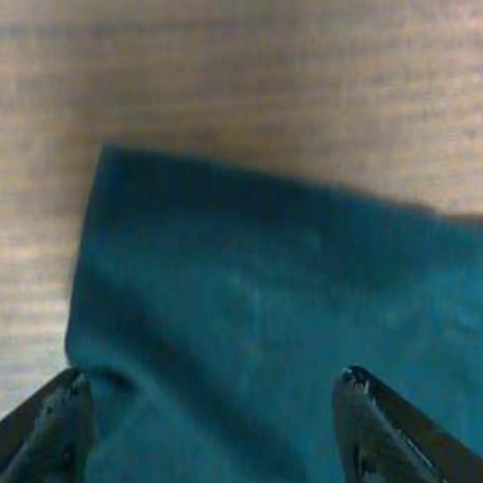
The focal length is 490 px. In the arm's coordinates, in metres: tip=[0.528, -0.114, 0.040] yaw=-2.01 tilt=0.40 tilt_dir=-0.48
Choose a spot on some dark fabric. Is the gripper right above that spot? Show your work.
Dark fabric: at (261, 281)
Where the gripper would land: (207, 328)
Offset right in the picture ≈ 0.016 m
Offset up in the picture ≈ 0.014 m
Picture right, in the arm's axes = (cos(yaw), sin(yaw)) = (cos(-2.01), sin(-2.01)) = (-0.425, -0.905)
Picture up, in the arm's axes = (-sin(yaw), cos(yaw)) = (0.905, -0.425)
Move = offset right × picture right + offset up × picture up = 0.016 × (-0.425, -0.905) + 0.014 × (0.905, -0.425) = (0.006, -0.020) m
Goal = tip + move = (0.528, -0.114) + (0.006, -0.020) = (0.534, -0.134) m
Distance to move = √(0.006² + (-0.020)²) = 0.021 m
Lined up (within 0.02 m)? 0.021 ≥ 0.02, so no
